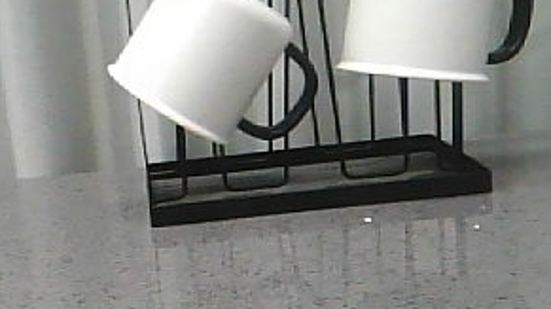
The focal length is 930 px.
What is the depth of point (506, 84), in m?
0.782
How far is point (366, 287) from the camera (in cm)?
47.9
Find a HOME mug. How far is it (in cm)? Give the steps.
Location: (205, 46)
Endpoints: (184, 126), (263, 4)
Size in pixels = sqrt((263 - 184)^2 + (126 - 4)^2) = 145 px
True size: about 8.7 cm
Depth = focal length * true size / size in pixels = 930 * 8.7 / 145 = 55.8 cm
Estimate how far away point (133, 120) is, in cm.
79.0
